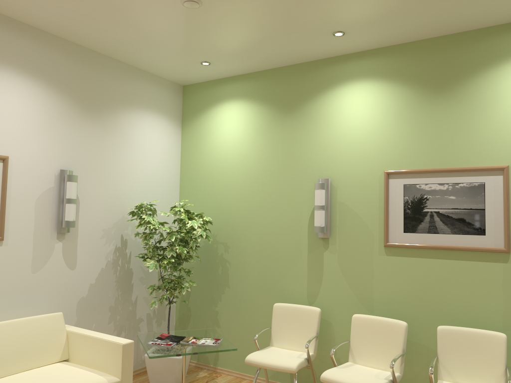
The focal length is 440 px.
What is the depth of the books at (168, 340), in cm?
387.9
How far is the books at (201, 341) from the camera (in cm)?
388.6
